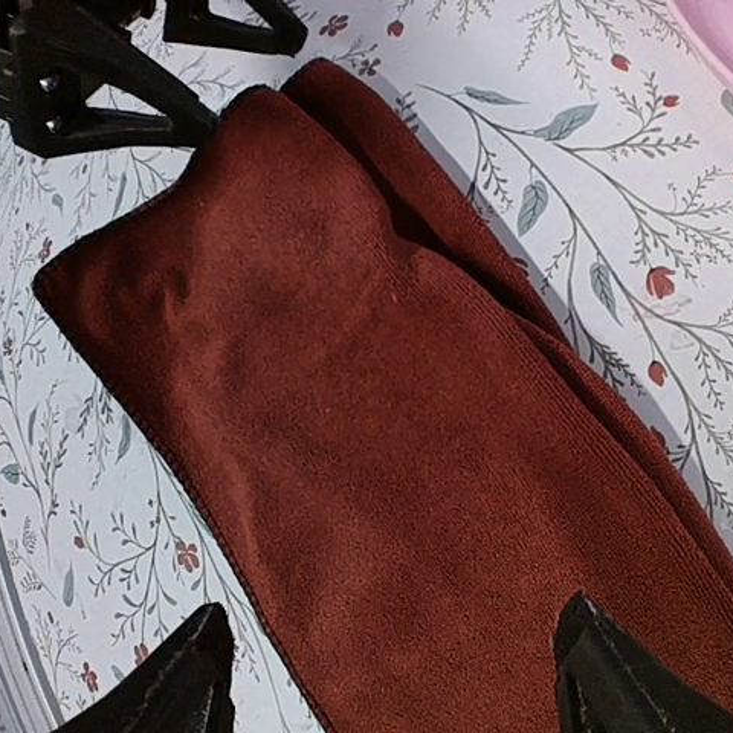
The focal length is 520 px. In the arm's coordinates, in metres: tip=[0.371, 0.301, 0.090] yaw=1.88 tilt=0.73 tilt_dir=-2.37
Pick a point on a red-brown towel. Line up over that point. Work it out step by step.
Red-brown towel: at (410, 472)
Going straight down, the gripper lands at: (476, 563)
Gap right in the image ≈ -0.022 m
Gap up in the image ≈ 0.030 m
Image right, in the arm's axes = (cos(yaw), sin(yaw)) = (cos(1.88), sin(1.88)) = (-0.304, 0.953)
Image up, in the arm's axes = (-sin(yaw), cos(yaw)) = (-0.953, -0.304)
Move = gap right × image right + gap up × image up = -0.022 × (-0.304, 0.953) + 0.030 × (-0.953, -0.304) = (-0.022, -0.030) m
Goal = tip + move = (0.371, 0.301) + (-0.022, -0.030) = (0.349, 0.271) m
Length of the move = √((-0.022)² + (-0.030)²) = 0.037 m
Lined up already (within 0.02 m)? 0.037 ≥ 0.02, so no
